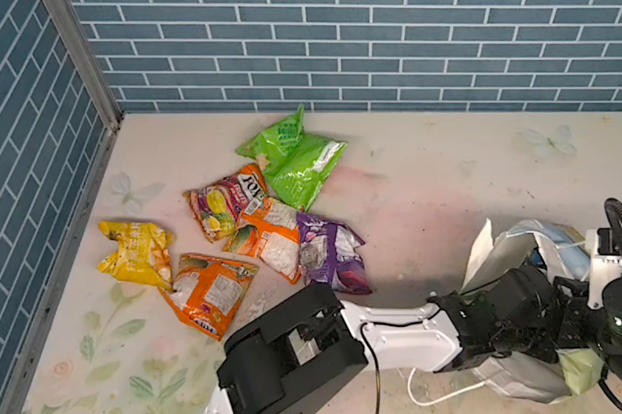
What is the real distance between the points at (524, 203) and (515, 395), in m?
0.440
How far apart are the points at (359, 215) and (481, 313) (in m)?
0.405
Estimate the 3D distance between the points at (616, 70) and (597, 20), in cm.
14.8
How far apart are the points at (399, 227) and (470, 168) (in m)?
0.212
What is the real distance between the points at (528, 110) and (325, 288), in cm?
86.2
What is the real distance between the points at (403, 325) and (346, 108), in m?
0.744
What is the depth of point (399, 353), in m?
0.600
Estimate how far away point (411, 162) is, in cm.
117.1
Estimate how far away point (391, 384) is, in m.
0.880
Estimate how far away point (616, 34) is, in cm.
112.8
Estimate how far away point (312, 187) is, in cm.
106.2
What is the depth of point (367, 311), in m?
0.585
